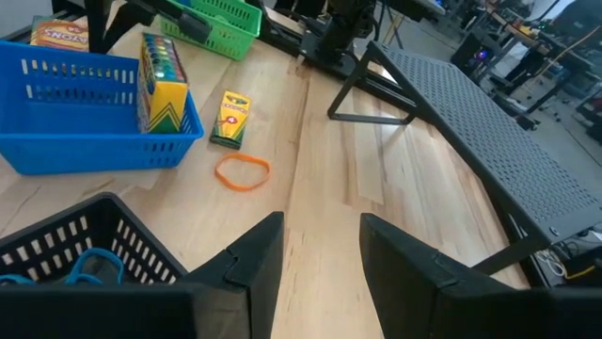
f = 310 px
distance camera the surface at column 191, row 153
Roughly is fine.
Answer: 0.34 meters
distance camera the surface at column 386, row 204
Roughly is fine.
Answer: 0.43 meters
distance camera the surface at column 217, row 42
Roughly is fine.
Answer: 0.48 meters
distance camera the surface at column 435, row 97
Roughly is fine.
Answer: 0.38 meters
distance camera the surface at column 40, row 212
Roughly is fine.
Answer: 0.24 meters
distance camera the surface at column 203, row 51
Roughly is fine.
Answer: 0.48 meters
